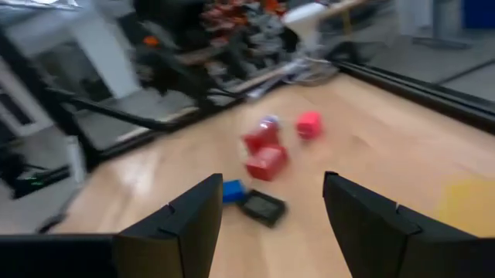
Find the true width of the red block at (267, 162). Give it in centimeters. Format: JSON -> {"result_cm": 4.3}
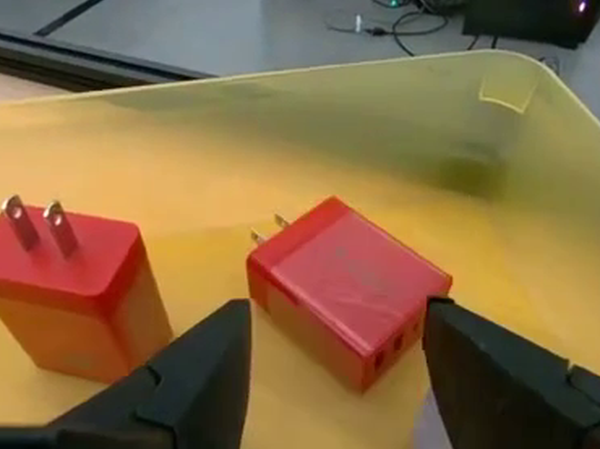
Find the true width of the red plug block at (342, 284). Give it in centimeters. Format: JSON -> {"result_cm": 6.0}
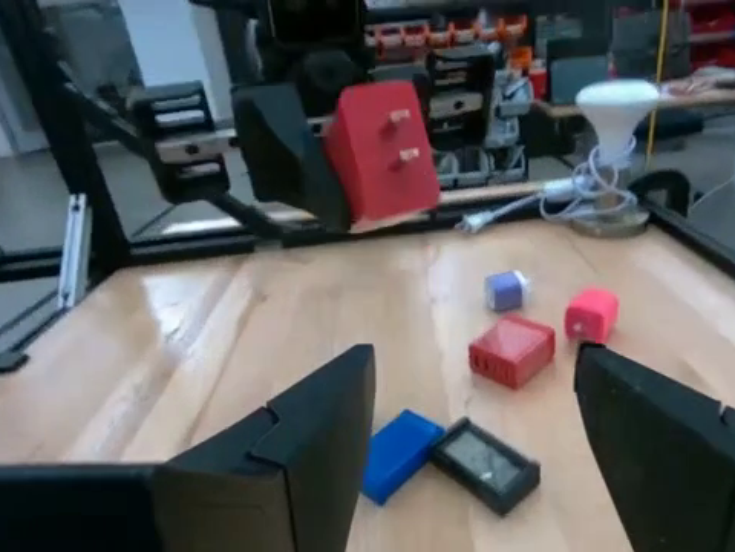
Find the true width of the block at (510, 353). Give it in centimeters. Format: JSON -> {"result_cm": 5.4}
